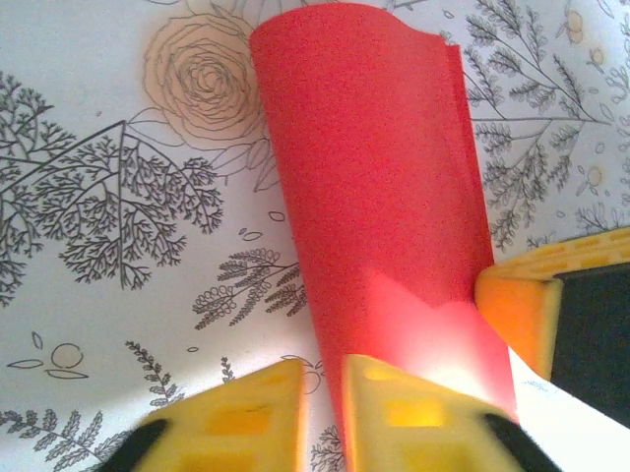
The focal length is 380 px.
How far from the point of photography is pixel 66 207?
0.105 metres

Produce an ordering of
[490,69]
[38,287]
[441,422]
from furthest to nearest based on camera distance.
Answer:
[490,69], [38,287], [441,422]

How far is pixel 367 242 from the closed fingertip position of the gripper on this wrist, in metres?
0.044

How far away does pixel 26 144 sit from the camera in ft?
0.331

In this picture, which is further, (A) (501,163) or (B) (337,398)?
(A) (501,163)

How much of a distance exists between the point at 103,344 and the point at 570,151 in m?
0.199

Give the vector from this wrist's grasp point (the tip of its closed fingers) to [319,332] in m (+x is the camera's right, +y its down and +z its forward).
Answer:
(-0.001, -0.002, 0.035)

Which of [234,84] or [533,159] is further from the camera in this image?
[533,159]

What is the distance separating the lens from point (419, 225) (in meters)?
0.130

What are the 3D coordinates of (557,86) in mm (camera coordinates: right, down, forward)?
(105, -66, 167)

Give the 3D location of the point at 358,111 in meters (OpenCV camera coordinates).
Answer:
(0.012, -0.037, 0.114)

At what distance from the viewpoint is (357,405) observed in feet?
0.228

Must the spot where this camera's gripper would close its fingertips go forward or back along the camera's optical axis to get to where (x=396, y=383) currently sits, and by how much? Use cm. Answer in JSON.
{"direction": "back", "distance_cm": 1.8}

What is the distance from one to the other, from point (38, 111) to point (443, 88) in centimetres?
12.7

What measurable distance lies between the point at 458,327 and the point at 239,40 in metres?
0.125

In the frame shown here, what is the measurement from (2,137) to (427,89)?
0.415 ft

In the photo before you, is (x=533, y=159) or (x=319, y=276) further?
(x=533, y=159)

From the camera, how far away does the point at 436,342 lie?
5.42 inches

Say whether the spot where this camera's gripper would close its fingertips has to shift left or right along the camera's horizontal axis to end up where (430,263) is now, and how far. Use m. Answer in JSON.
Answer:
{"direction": "right", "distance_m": 0.038}

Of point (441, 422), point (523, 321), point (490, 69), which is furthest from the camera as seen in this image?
point (490, 69)

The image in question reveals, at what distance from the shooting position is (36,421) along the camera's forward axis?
104 mm

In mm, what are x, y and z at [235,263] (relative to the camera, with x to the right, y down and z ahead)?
(-26, 8, 122)

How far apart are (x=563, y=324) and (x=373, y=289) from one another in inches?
2.29

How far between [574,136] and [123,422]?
20.9cm

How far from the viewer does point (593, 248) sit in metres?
0.131

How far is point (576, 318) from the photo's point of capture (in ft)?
0.370

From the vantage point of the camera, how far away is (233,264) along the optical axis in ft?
0.398
